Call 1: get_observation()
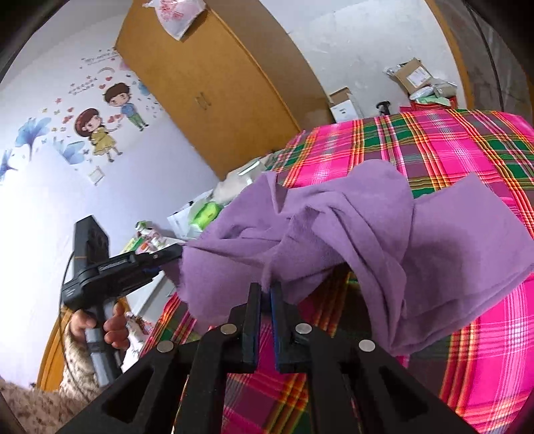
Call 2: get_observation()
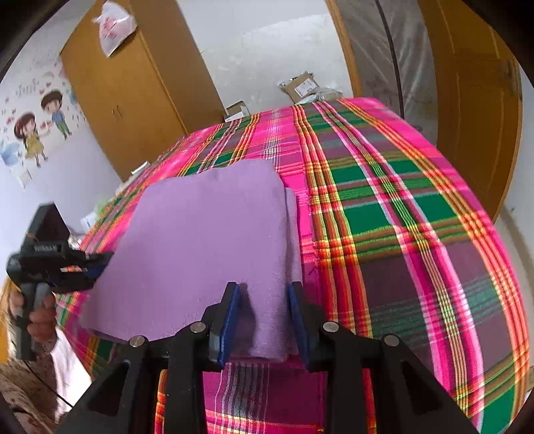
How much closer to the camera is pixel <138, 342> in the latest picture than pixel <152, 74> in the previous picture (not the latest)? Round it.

79 cm

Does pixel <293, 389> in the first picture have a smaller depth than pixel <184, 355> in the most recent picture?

no

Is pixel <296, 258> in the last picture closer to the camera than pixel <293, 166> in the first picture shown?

yes

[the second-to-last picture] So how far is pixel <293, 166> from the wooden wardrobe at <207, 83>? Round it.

80 cm

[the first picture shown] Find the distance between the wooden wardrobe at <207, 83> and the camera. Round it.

82 cm

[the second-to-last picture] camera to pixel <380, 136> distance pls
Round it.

35 cm

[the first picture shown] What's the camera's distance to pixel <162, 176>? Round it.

121 cm

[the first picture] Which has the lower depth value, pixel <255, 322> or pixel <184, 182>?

pixel <255, 322>

